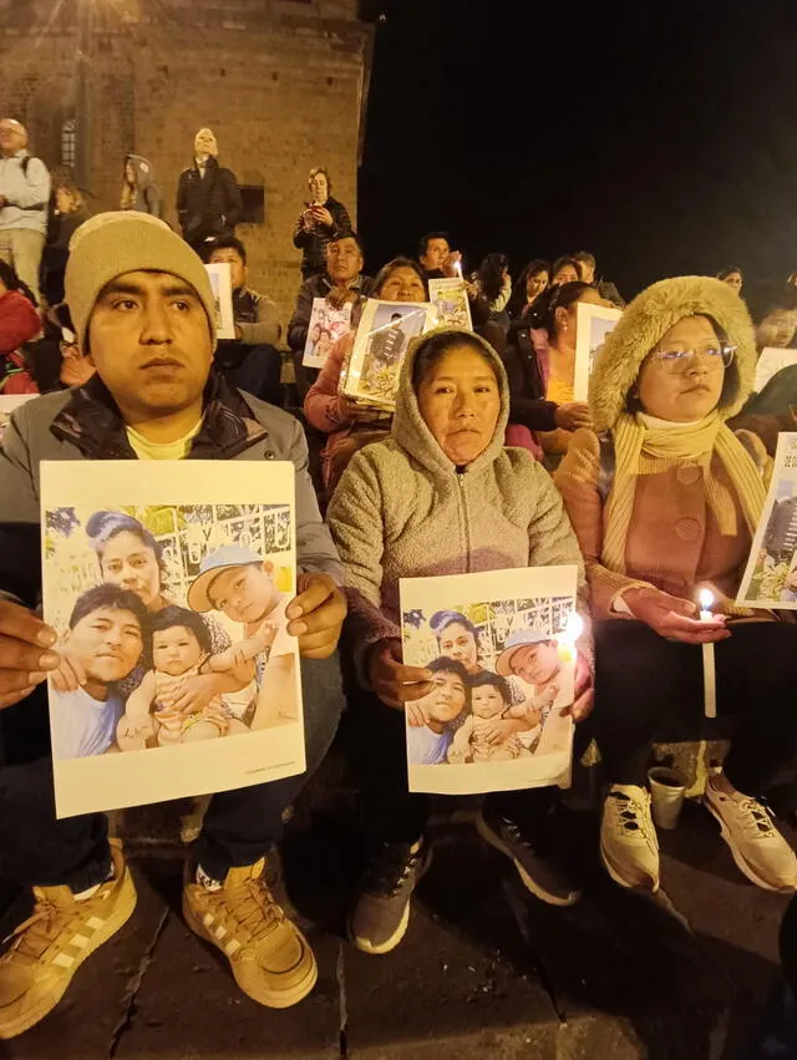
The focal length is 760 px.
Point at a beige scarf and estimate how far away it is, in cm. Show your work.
Pixel: (679, 450)
Edge pixels: (613, 486), (752, 461)
Size in pixels = sqrt((752 - 613)^2 + (486 - 461)^2) = 141 px
True size ≈ 22.0 cm
Depth = focal length * true size / size in pixels = 760 * 22.0 / 141 = 118.6 cm
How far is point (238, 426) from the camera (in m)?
0.963
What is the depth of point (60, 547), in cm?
81.2
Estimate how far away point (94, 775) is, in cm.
83.8
